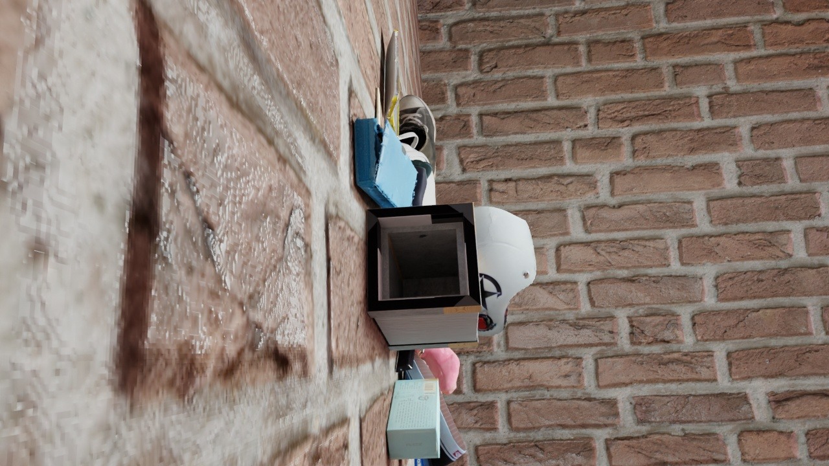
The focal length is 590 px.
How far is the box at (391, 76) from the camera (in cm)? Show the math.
Endpoints: (395, 30), (395, 133)
Physical size ~ 20.3 cm
Size in pixels = 133 - 30 = 103 px
Depth = focal length * physical size / size in pixels = 590 * 20.3 / 103 = 116.3 cm
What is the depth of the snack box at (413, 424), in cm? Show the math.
Endpoints: (413, 379), (413, 459)
Physical size ~ 12.5 cm
Size in pixels = 459 - 379 = 80 px
Depth = focal length * physical size / size in pixels = 590 * 12.5 / 80 = 92.2 cm
